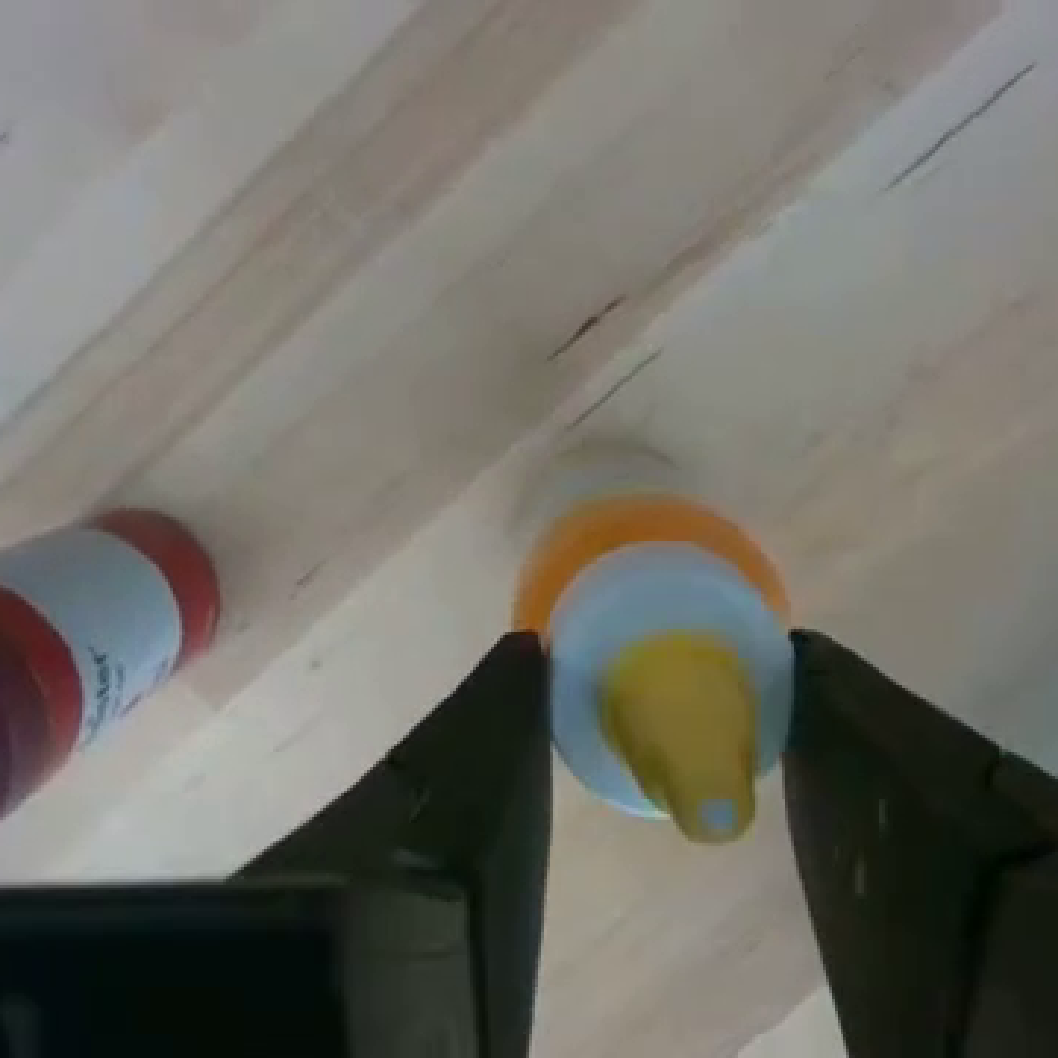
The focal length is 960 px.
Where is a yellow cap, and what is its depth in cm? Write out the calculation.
Location: (677, 689)
Endpoints: (680, 633), (680, 827)
Apparent size = 827 - 633 = 194 px
True size ~ 1.9 cm
Depth = focal length * true size / apparent size = 960 * 1.9 / 194 = 9.4 cm
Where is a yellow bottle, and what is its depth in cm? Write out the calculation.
Location: (650, 592)
Endpoints: (548, 643), (789, 643)
Apparent size = 789 - 548 = 241 px
True size ~ 2.5 cm
Depth = focal length * true size / apparent size = 960 * 2.5 / 241 = 10.0 cm
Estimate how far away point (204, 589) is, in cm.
18.4
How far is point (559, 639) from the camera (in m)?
0.10
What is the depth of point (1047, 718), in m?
0.20
